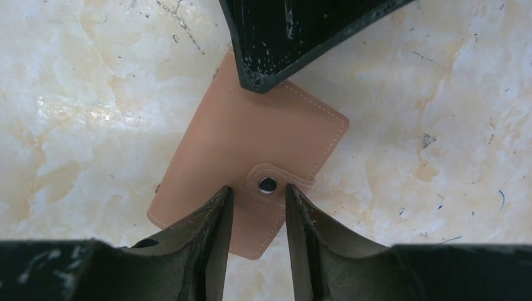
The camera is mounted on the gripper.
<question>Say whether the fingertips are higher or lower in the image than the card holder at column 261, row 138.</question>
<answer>lower</answer>
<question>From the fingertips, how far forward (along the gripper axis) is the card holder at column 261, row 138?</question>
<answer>18 millimetres</answer>
